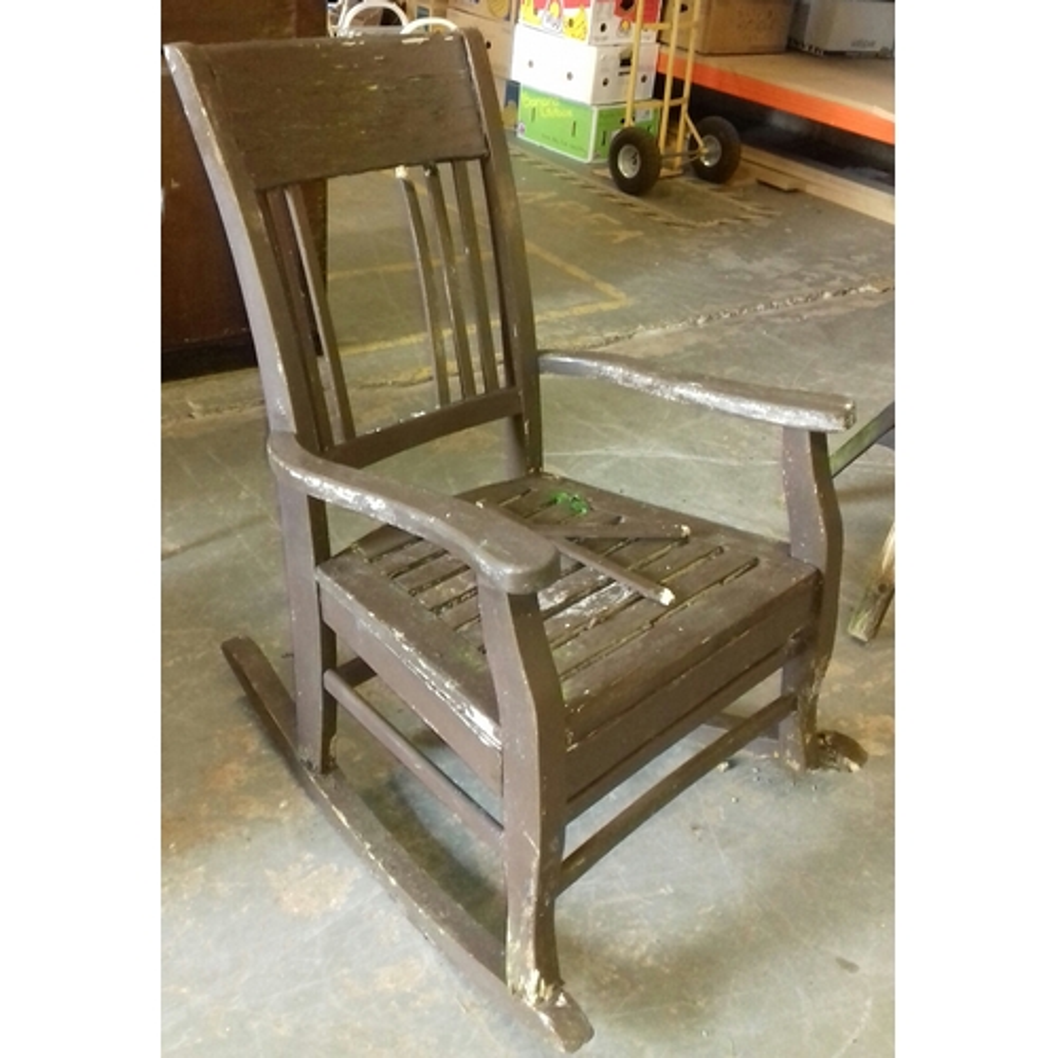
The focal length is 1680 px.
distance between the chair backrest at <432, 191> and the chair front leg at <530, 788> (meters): 0.88
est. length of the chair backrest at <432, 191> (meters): 0.69
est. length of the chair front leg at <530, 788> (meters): 0.53
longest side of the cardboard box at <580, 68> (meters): 0.41
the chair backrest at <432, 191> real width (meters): 0.46
